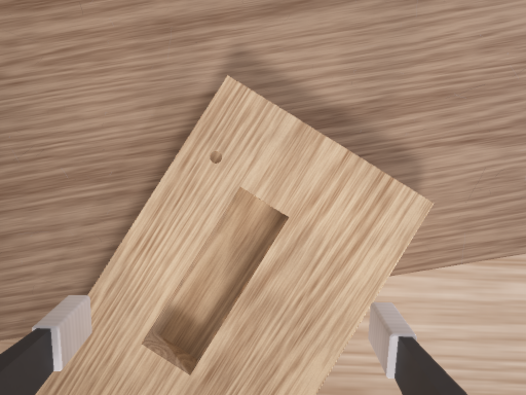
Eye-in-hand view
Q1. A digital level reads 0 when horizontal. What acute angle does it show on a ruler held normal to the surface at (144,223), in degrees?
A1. 90

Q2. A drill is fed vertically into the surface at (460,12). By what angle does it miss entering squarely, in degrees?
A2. 0

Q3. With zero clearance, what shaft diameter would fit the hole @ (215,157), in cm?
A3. 0.7

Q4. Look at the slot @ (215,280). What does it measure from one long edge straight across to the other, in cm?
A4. 3.2

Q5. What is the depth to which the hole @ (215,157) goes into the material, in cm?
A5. 0.3

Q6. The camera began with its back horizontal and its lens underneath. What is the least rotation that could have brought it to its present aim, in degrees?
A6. 2

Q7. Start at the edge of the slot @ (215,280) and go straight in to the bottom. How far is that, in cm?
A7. 2.4

